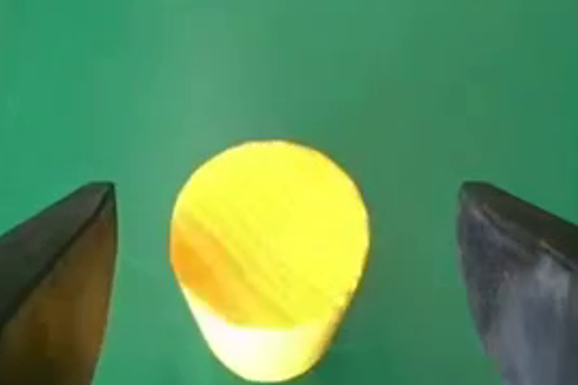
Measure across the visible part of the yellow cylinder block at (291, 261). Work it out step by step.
True span: about 2.7 cm
Edge pixels: (170, 261), (366, 261)
Span in pixels = 366 - 170 = 196 px
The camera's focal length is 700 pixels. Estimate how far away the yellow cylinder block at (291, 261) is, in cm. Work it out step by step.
Depth = focal length * true span / span in pixels = 700 * 2.7 / 196 = 9.6 cm
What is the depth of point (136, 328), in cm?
15.2
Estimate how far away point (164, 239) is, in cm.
16.1
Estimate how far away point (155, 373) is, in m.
0.147
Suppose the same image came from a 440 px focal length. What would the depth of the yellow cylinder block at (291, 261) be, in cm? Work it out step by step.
Depth = focal length * true span / span in pixels = 440 * 2.7 / 196 = 6.1 cm
